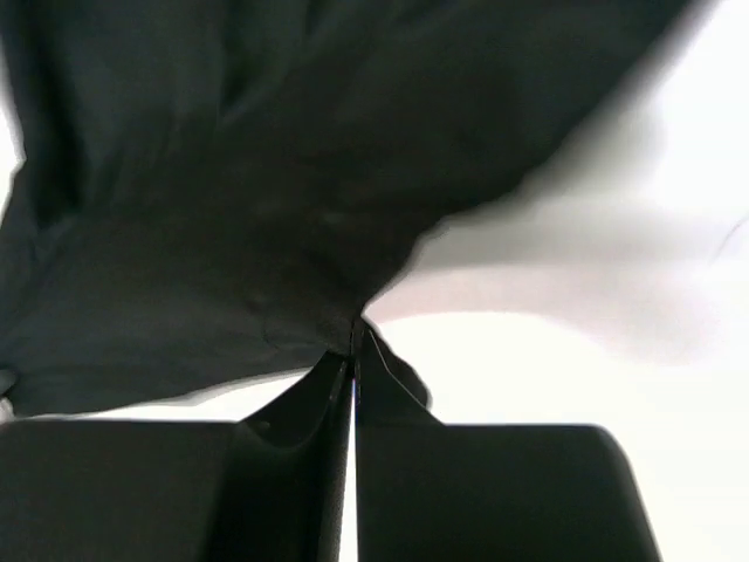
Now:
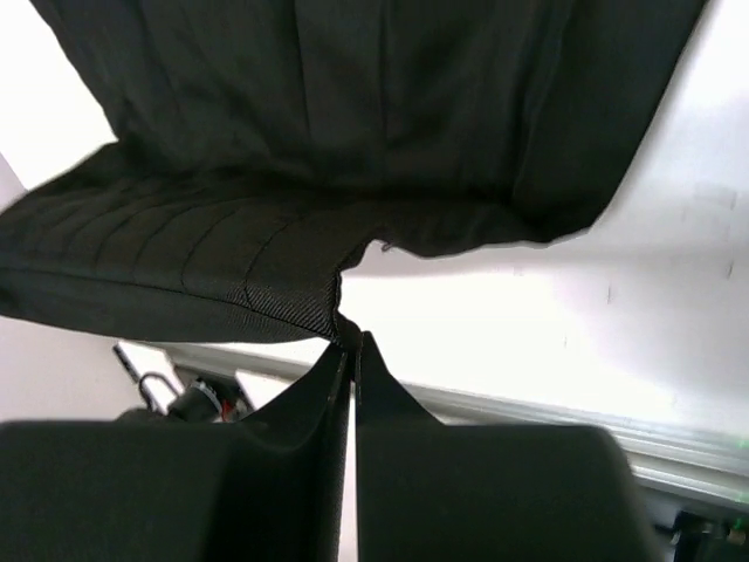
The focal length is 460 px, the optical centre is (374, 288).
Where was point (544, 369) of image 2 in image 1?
out of view
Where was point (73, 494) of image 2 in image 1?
on the gripper
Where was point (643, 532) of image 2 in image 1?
on the gripper
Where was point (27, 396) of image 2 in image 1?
out of view
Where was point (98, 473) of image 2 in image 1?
on the gripper
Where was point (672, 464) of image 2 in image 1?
out of view
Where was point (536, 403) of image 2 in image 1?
out of view
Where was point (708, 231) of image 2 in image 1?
out of view
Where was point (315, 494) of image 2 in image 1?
on the gripper
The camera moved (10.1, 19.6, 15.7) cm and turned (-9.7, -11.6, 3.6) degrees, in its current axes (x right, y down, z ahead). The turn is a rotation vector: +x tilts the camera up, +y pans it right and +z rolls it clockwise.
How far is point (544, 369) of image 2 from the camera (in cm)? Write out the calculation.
In image 1: out of view, so can't triangulate
Depth by eye: about 29.8 cm
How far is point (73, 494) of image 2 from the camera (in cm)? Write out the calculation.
In image 1: it moves with the camera, so can't triangulate
Depth by eye: about 3.0 cm
